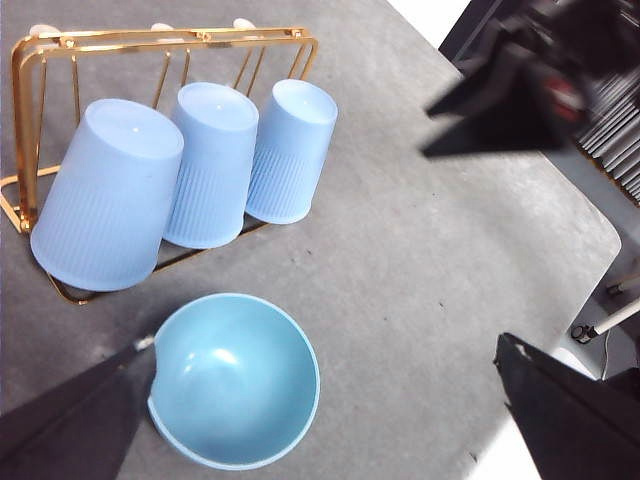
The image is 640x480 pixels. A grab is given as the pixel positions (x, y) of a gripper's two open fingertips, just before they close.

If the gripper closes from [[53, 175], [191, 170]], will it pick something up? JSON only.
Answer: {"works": true}

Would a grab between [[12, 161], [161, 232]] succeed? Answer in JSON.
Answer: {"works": false, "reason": "slips"}

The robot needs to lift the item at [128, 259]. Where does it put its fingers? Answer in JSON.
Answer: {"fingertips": [[74, 120], [170, 212]]}

